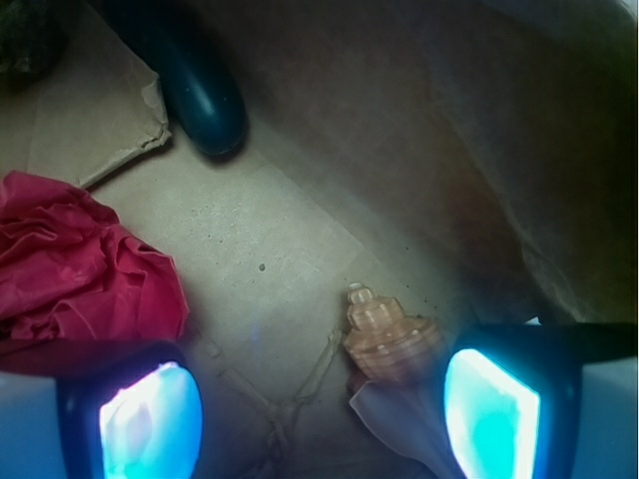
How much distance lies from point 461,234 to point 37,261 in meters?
0.126

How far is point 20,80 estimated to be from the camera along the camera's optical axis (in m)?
0.118

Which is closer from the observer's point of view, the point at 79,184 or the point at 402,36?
the point at 402,36

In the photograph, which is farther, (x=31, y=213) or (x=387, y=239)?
(x=387, y=239)

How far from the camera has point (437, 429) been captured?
10.0cm

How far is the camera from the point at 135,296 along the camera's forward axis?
3.08 inches

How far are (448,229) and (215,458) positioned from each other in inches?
4.57

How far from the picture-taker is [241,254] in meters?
0.121

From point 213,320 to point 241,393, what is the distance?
27 mm

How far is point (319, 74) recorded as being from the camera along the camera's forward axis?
4.44 inches

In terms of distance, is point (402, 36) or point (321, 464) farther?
point (321, 464)

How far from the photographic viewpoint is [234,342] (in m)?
0.115

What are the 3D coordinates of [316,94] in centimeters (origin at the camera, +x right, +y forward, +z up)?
(0.4, 11.8, 5.4)

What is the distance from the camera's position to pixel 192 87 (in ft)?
0.349

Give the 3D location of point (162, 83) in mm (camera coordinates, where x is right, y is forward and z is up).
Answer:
(-48, 109, 55)

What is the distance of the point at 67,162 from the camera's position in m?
0.115

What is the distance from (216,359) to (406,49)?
0.114 metres

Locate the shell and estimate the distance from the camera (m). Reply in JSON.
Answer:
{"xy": [390, 343], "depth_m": 0.095}
